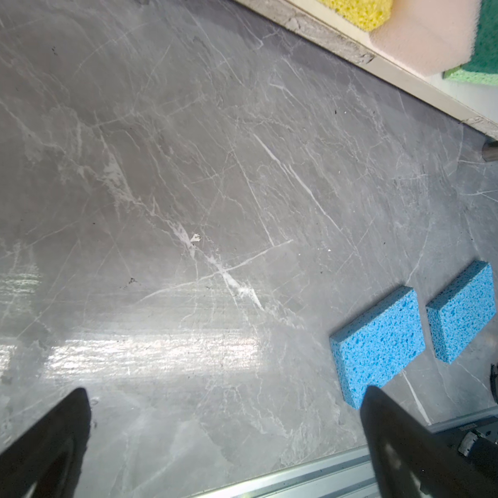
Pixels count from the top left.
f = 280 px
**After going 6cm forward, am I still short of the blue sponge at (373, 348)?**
yes

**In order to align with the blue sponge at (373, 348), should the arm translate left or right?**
right

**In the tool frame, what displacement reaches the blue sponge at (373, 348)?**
right: 14.9cm, down: 12.9cm, forward: 14.7cm

